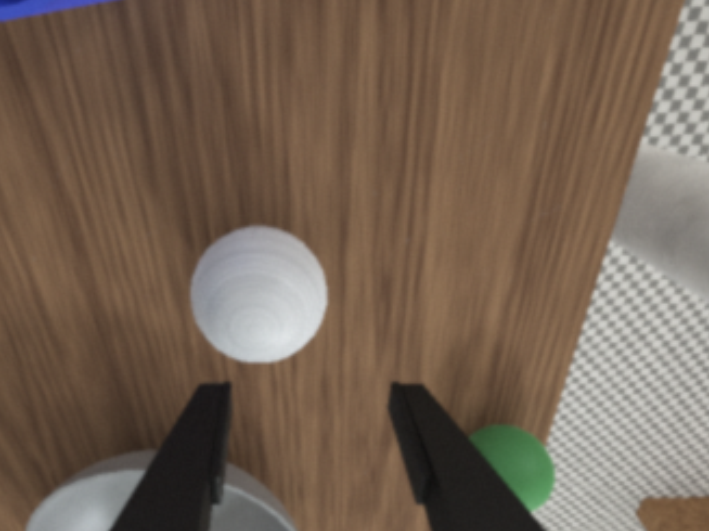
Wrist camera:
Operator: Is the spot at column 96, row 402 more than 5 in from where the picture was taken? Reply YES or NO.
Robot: YES
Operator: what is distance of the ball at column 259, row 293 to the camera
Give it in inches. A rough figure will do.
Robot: around 8 in
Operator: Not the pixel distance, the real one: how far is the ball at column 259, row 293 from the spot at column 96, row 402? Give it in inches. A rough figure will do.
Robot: around 7 in
